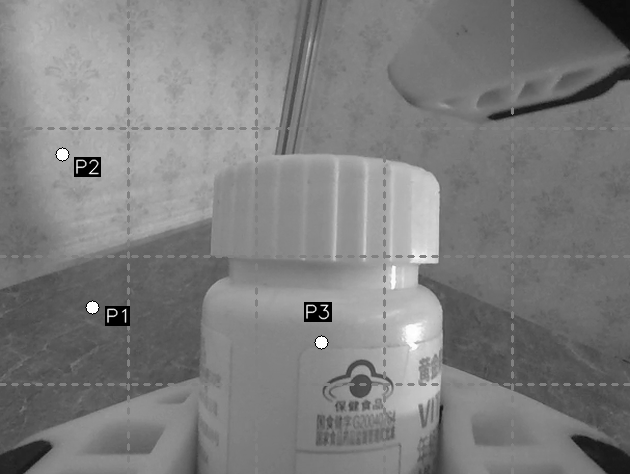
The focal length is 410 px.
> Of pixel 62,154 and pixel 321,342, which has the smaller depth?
Pixel 321,342
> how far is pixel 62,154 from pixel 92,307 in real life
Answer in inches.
7.1 inches
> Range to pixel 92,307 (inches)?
17.2 inches
